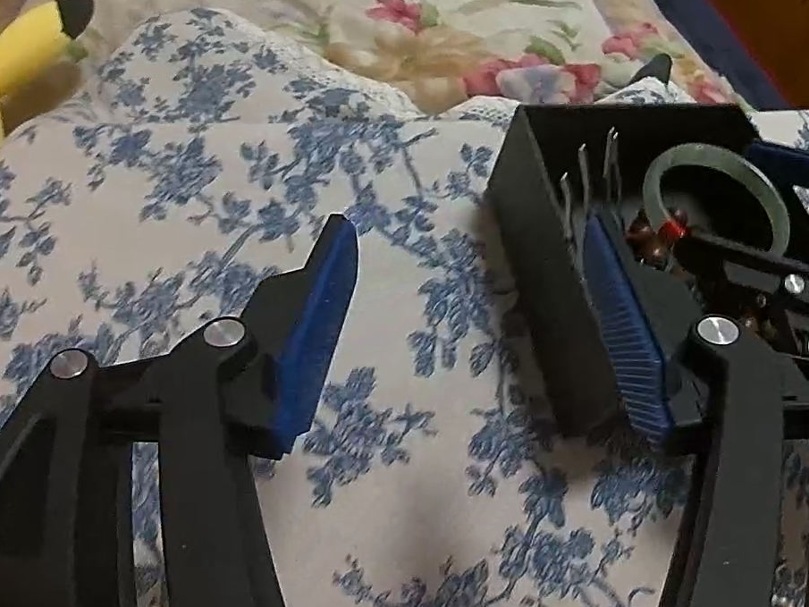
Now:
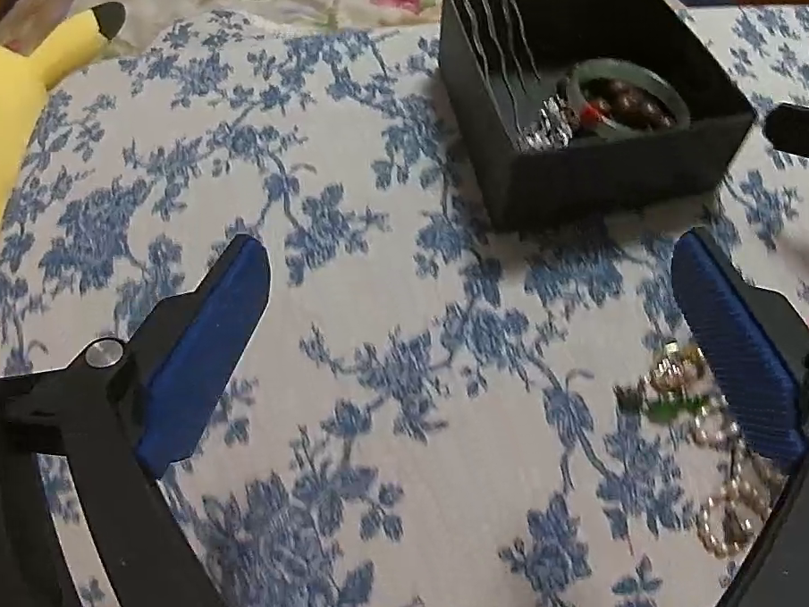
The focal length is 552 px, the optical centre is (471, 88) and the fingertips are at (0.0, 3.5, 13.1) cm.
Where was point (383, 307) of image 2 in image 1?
[432, 533]
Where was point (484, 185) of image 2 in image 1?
[548, 371]
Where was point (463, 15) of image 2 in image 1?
[542, 142]
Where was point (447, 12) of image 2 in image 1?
[513, 124]
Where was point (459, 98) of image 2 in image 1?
[518, 244]
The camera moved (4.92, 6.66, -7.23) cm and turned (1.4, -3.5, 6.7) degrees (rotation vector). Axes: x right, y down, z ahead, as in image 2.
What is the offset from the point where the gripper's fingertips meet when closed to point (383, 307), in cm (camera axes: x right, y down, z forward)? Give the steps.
Match in image 1: (432, 533)
Lens distortion: too large to triangulate
Estimated depth ≈ 21.1 cm
Right of the camera ≈ -3.6 cm
Down from the camera ≈ 8.9 cm
Offset = (right, down, depth) - fingertips = (-3.6, 8.9, 21.1) - (0.0, 3.5, 13.1) = (-3.6, 5.4, 8.0) cm
Between the fingers? no
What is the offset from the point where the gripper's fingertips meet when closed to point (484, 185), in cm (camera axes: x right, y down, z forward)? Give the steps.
Match in image 1: (548, 371)
Lens distortion: too large to triangulate
Estimated depth ≈ 25.5 cm
Right of the camera = (x - centre x) × depth / focal length = (484 - 471) × 25.5 / 552 = 0.6 cm
Down from the camera = (y - centre y) × depth / focal length = (185 - 88) × 25.5 / 552 = 4.5 cm
Offset = (right, down, depth) - fingertips = (0.6, 4.5, 25.5) - (0.0, 3.5, 13.1) = (0.6, 1.0, 12.4) cm
Between the fingers? no
